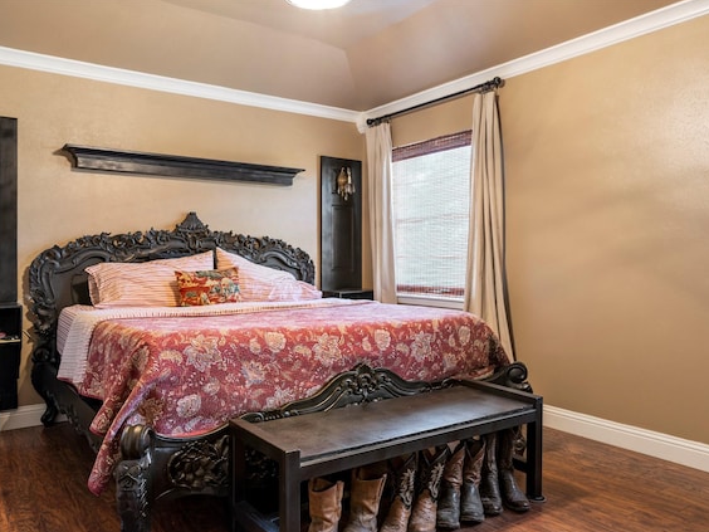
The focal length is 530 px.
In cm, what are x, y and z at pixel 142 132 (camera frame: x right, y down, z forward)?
(-165, -104, 409)

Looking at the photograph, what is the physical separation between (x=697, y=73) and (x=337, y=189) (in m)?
3.01

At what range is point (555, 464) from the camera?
9.76ft

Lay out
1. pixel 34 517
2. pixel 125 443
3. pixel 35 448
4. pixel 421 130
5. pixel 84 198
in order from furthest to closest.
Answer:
pixel 421 130 → pixel 84 198 → pixel 35 448 → pixel 34 517 → pixel 125 443

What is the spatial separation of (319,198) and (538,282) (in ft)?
7.22

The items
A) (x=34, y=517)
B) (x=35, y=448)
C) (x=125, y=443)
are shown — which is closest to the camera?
(x=125, y=443)

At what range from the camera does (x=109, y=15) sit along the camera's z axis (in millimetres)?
3528

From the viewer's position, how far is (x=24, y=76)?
3.62 metres

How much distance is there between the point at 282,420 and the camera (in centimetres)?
219

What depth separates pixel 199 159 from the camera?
13.9ft

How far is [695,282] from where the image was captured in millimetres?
2998

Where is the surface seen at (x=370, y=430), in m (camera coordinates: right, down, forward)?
(0.06, 0.65, 2.09)

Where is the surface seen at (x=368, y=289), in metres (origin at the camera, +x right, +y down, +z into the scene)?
(0.14, 0.24, 5.27)

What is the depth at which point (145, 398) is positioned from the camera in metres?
1.99

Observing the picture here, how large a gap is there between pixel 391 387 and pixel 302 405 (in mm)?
498

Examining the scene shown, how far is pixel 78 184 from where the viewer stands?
3808mm

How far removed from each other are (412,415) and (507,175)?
7.66ft

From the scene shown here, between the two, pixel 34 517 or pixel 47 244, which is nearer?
pixel 34 517

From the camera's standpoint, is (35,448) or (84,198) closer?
(35,448)

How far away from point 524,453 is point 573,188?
1753 millimetres

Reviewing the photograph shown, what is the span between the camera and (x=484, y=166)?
13.3ft

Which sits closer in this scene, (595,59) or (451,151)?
(595,59)

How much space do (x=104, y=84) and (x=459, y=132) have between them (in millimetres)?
2786
